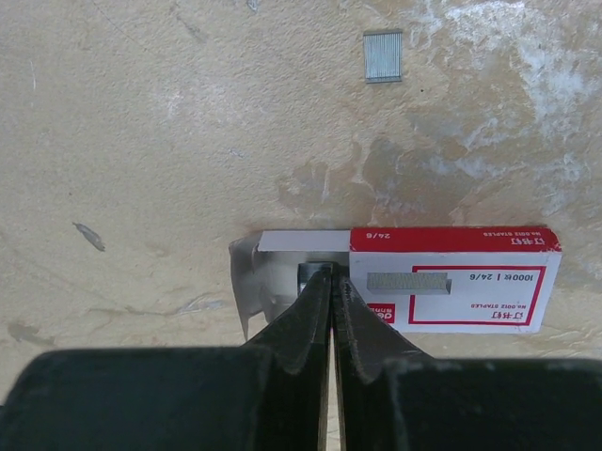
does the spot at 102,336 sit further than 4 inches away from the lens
yes

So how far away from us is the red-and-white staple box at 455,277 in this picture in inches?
5.1

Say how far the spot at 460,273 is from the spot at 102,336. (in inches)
6.4

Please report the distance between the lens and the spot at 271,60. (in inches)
4.7

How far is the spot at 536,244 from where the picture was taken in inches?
4.9

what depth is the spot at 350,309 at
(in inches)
4.0

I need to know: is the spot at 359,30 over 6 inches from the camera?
no

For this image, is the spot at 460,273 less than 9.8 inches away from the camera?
yes

